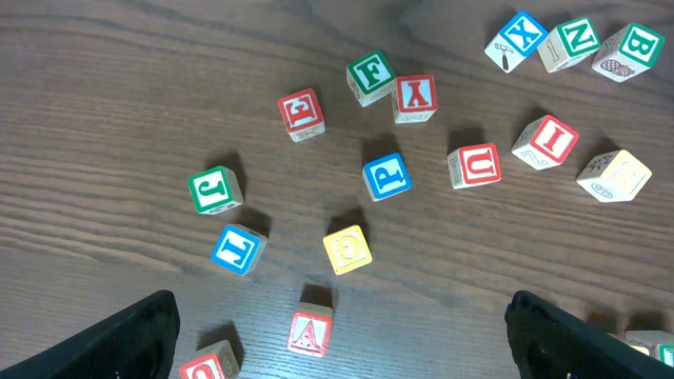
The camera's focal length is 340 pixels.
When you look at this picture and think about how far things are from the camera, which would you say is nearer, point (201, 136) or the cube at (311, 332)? The closer one is the cube at (311, 332).
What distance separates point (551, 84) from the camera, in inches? Around 11.9 in.
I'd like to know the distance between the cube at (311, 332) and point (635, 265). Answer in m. Roughly 0.278 m.
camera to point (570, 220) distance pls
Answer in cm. It's about 29.1 cm away.
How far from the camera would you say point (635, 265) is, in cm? I'd say 28.7 cm.
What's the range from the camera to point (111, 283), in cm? Looks like 28.9 cm.
